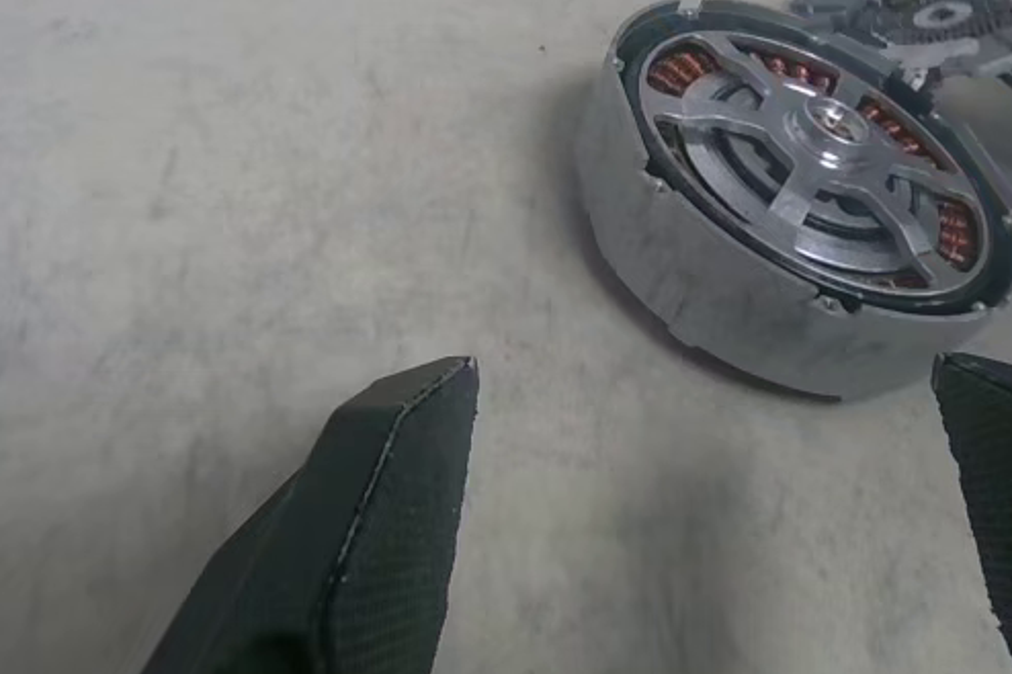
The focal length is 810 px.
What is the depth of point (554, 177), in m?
0.163
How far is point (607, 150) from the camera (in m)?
0.146
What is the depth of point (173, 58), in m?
0.148
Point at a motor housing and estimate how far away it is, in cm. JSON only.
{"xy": [789, 255], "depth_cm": 13.4}
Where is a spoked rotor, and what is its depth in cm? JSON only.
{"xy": [824, 164], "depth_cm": 15.6}
